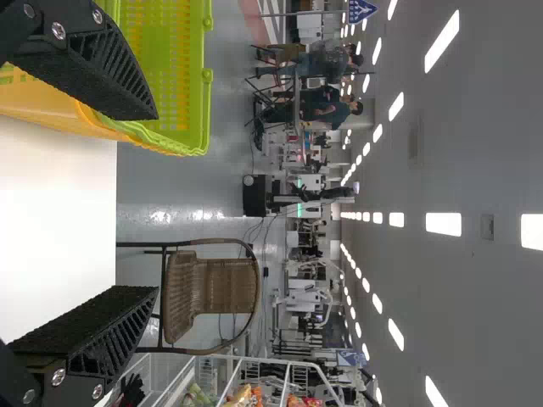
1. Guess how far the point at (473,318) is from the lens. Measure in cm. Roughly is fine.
353 centimeters
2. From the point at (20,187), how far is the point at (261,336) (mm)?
6215 millimeters
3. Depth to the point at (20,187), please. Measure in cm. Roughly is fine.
45 centimeters
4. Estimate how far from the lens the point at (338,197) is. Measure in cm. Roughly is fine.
455 centimeters
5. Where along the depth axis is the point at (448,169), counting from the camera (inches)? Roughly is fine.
165 inches
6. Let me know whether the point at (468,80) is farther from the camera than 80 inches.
yes
